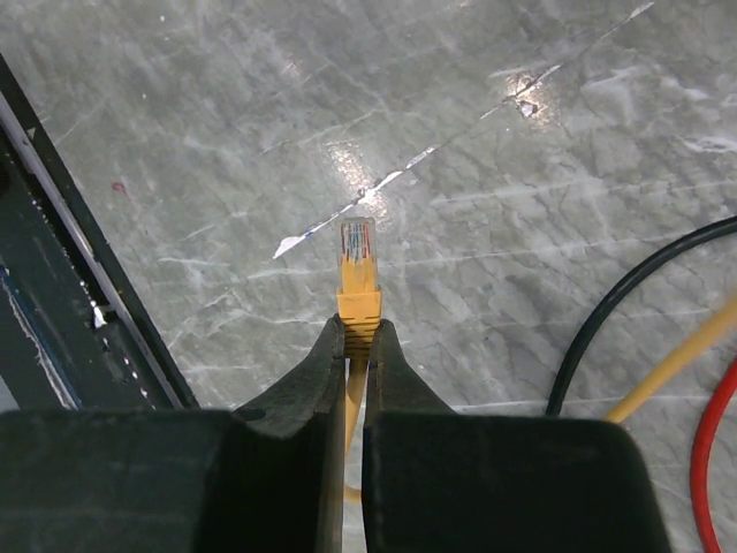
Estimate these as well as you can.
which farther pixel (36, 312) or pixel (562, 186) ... pixel (36, 312)
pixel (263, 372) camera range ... 27.2 centimetres
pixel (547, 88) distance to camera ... 19.9 centimetres
